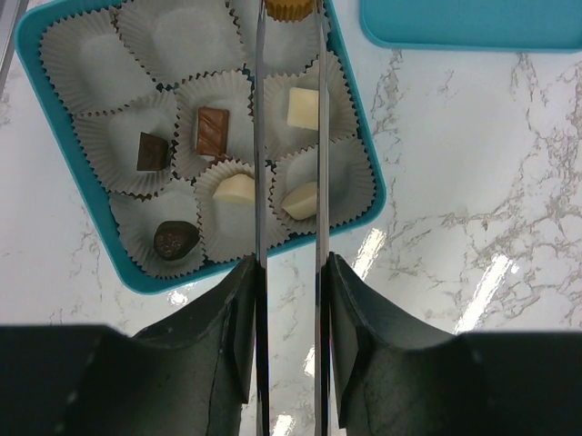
Query: Should a centred tool travel towards or away from the left side of the frame to grab the tray seen at (41, 17)?
Result: Towards.
Query: Would the tray seen at (41, 17) get closer to the centre if the camera's view shifted left?
Result: Yes.
